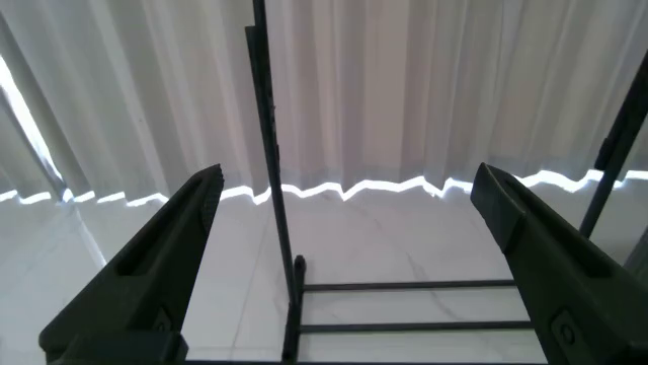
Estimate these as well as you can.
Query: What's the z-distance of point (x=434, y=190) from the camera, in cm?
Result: Roughly 142.6 centimetres from the viewpoint.
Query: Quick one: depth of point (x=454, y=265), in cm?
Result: Roughly 106.2 centimetres from the viewpoint.
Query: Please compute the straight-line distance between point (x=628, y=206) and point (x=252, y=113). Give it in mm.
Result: About 1504 millimetres, straight-line.
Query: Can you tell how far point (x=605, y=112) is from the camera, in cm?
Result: Maybe 128.6 centimetres.
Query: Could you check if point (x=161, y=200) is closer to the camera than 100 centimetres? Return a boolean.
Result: False
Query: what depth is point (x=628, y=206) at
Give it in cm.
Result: 125.5 centimetres from the camera.
